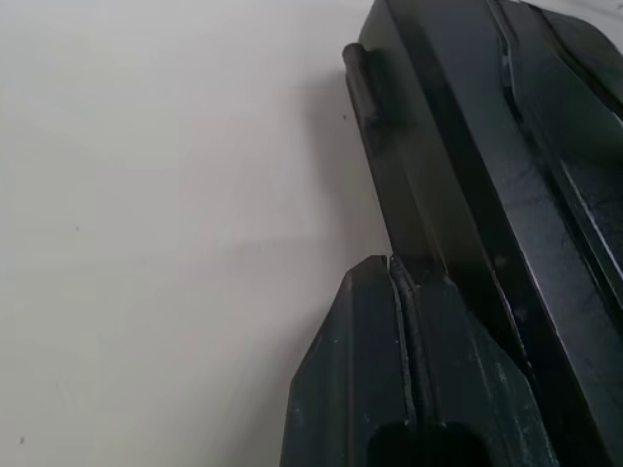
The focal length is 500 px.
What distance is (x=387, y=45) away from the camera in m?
0.12

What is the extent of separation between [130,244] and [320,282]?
0.04 m

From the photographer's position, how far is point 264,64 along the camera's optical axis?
136 millimetres

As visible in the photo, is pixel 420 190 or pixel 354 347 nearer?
pixel 354 347

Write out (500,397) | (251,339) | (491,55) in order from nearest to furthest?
1. (500,397)
2. (251,339)
3. (491,55)

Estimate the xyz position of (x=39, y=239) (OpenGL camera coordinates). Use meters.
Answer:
(-0.049, -0.001, -0.092)

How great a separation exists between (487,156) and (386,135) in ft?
0.09

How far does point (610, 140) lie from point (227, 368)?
9.6 centimetres

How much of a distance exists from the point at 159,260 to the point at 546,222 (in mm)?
71

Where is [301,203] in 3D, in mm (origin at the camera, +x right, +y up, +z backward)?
(-2, 7, -113)

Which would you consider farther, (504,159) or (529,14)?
(529,14)

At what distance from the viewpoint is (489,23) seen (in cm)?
12.3

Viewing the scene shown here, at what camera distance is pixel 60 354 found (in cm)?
8.3

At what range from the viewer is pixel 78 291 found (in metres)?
0.09

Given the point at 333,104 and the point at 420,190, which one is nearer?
the point at 420,190

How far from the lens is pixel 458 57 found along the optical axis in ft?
0.36

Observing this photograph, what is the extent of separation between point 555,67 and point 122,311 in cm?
11.3

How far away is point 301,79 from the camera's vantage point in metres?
0.14

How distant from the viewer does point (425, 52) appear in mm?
110

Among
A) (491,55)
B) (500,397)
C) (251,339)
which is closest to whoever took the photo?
(500,397)

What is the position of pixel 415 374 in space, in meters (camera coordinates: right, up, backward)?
(0.013, -0.018, -0.061)

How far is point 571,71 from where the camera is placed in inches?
4.80

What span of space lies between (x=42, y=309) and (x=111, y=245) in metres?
0.02
